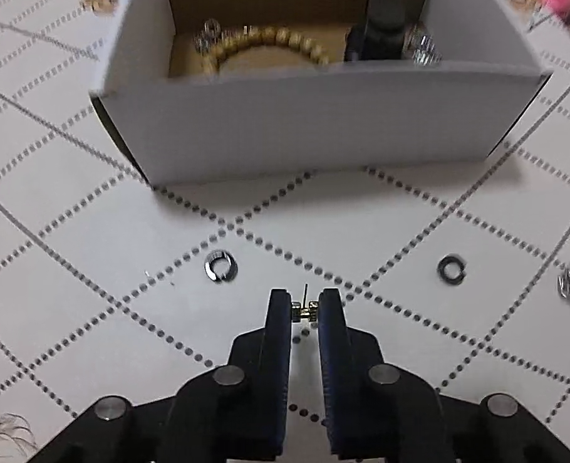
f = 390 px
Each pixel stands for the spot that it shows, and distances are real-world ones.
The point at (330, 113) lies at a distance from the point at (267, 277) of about 7.5 centimeters.
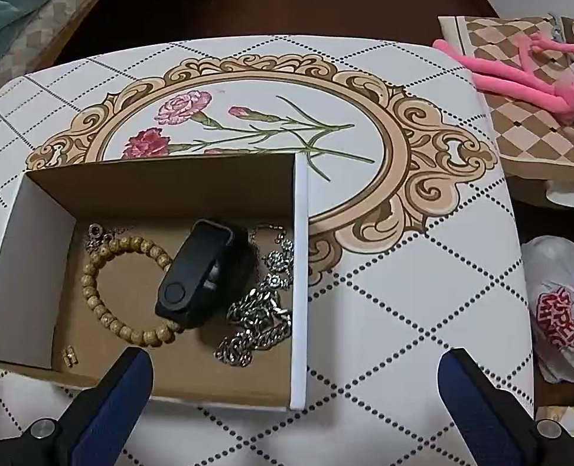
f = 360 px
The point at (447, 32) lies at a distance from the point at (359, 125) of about 65.0 centimeters.
